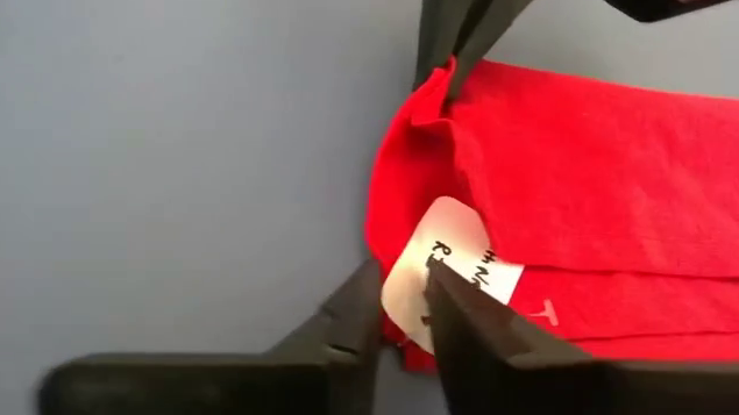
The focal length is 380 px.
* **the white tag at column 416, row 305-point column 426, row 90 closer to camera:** the white tag at column 416, row 305
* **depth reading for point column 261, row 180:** 11.6 centimeters
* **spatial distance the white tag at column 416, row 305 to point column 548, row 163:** 7.8 centimeters
